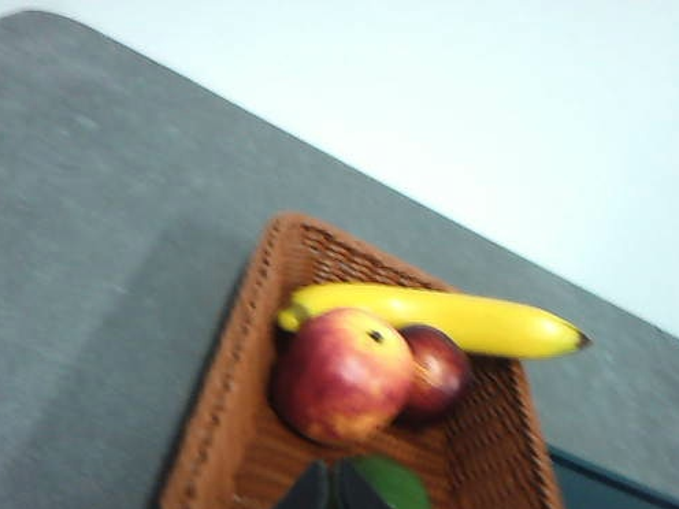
How would you describe where the avocado is, relative to the fingers, on all three gripper axes?
a. right by 2.9 cm / up by 9.0 cm / forward by 11.9 cm b. right by 2.9 cm / down by 9.0 cm / forward by 11.9 cm c. left by 2.9 cm / down by 9.0 cm / forward by 11.9 cm d. left by 2.9 cm / up by 9.0 cm / forward by 11.9 cm
-> b.
Does the wicker basket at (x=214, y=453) appear on the left or right relative to the tool tip?
a. left b. right
-> a.
How much does the wrist need to advance for the fingertips to be even with the wicker basket?
a. 5.5 cm b. 10.8 cm
-> b.
Along the line the hand is pointing, how far ahead of the fingertips does the dark red fruit lie?
a. 22.6 cm b. 10.6 cm
-> a.
how far the banana from gripper fingers
a. 29.0 cm b. 55.6 cm
-> a.
Are the gripper fingertips closer than 30 cm to the red-yellow apple?
a. No b. Yes
-> b.
Is the dark red fruit to the gripper's left or to its right?
a. right b. left
-> a.
